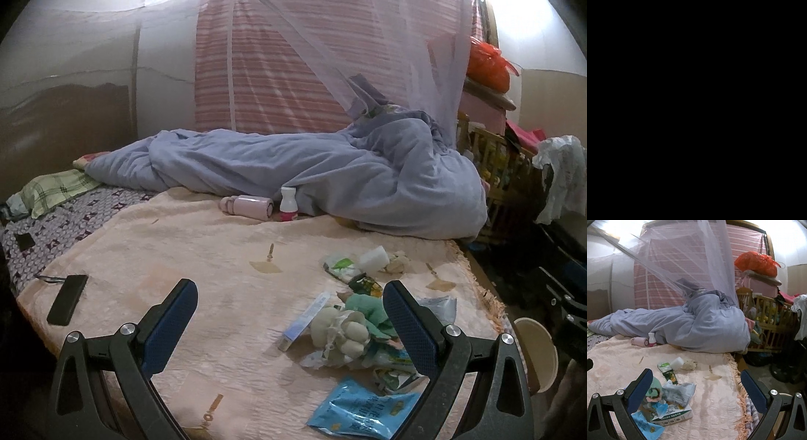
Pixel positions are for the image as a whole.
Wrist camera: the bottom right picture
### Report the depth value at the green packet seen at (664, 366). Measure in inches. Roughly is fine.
17 inches

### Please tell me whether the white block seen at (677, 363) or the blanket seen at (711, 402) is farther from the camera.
the white block

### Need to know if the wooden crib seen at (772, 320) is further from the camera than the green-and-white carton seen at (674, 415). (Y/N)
Y

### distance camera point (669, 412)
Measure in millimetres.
196 millimetres

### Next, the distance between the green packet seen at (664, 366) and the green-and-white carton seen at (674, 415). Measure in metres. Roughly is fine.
0.27 metres

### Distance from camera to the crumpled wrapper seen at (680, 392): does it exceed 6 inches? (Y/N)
Y

